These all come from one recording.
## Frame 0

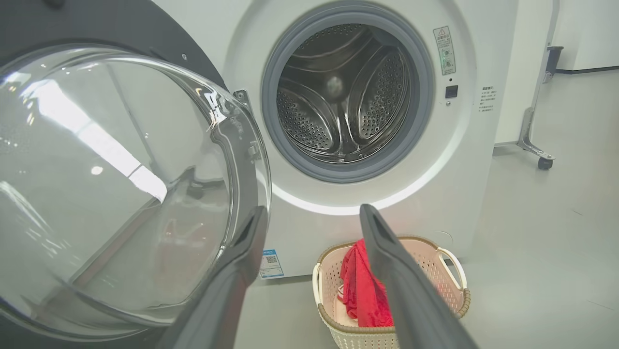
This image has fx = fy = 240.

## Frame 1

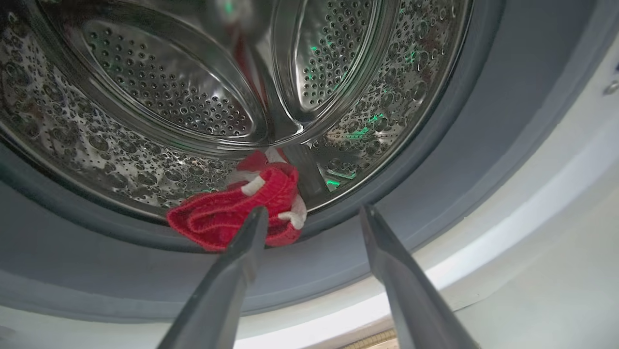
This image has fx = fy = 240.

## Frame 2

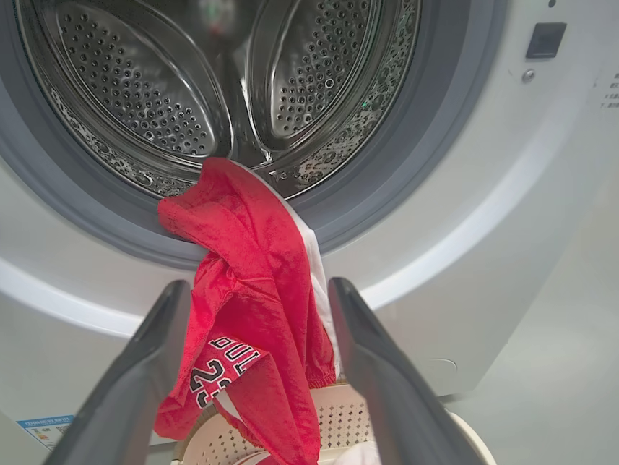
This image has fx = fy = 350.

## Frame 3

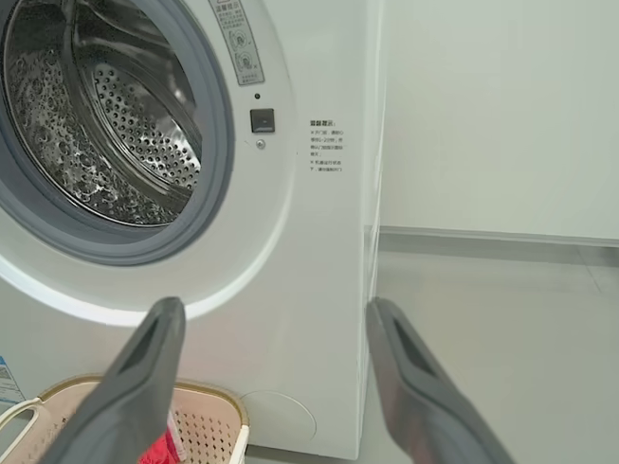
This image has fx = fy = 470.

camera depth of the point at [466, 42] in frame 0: 403 mm.
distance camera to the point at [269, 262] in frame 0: 632 mm.
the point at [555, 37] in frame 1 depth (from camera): 98 mm.
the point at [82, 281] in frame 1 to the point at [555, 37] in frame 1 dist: 279 mm.
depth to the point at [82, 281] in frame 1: 136 mm.
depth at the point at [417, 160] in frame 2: 301 mm.
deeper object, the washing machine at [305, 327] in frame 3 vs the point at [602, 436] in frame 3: The point at [602, 436] in frame 3.
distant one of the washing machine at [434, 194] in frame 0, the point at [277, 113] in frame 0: The washing machine at [434, 194] in frame 0.
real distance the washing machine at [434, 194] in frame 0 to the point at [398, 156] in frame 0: 136 mm.
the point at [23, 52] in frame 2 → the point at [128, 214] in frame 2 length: 127 mm.
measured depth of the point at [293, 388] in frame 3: 564 mm.
